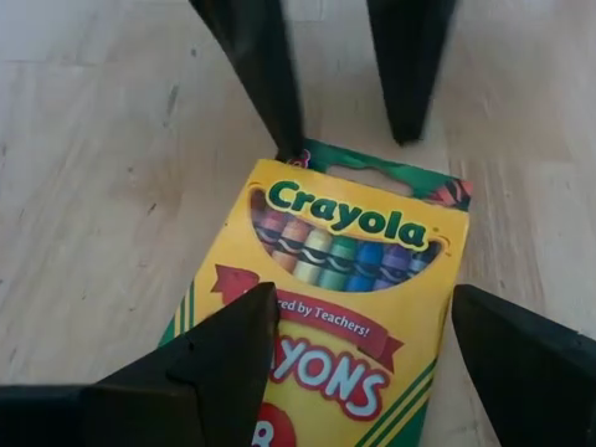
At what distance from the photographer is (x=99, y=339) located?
0.349ft

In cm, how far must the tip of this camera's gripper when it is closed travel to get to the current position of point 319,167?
4.0

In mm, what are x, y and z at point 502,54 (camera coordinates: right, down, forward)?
(74, -61, 139)

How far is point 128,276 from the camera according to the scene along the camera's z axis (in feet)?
0.371

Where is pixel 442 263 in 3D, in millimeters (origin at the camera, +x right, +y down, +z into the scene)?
(38, 11, 103)

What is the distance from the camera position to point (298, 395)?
0.301ft

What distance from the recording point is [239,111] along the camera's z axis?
134 millimetres

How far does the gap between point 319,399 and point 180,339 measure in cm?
3.6

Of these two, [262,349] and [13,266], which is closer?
[262,349]

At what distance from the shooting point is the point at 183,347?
2.78 inches

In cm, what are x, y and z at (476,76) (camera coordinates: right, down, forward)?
(6.2, -5.1, 13.6)

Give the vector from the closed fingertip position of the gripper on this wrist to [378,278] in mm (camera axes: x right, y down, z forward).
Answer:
(3, -6, -6)

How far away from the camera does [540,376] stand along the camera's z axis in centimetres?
6.6

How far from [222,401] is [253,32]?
0.308 feet

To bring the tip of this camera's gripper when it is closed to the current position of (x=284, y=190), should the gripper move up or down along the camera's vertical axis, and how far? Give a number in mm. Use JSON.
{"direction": "up", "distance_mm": 30}

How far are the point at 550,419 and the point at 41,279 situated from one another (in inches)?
4.90

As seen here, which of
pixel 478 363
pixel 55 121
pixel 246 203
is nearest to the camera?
pixel 478 363

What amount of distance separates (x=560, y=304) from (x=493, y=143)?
0.053 meters

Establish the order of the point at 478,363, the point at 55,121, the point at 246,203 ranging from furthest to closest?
the point at 55,121, the point at 246,203, the point at 478,363

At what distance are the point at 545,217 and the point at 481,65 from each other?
0.061 meters

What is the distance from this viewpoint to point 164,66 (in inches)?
5.68

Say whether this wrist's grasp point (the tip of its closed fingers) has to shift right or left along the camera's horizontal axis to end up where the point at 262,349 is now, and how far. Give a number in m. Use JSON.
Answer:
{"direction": "left", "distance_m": 0.026}

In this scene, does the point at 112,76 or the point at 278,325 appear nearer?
the point at 278,325

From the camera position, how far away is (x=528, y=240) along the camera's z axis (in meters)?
0.110

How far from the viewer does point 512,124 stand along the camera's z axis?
127 mm

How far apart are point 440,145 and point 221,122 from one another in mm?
70
